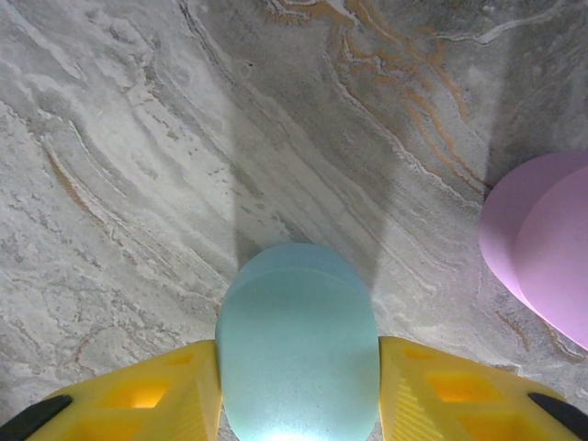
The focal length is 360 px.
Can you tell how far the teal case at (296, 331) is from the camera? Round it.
approximately 8 cm
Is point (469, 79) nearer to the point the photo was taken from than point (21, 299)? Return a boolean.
true
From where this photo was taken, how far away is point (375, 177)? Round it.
approximately 10 cm
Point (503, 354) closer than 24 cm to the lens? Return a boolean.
true
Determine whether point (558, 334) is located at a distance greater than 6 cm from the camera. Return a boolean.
true
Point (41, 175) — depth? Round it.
approximately 10 cm
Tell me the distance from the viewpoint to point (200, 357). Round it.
approximately 8 cm
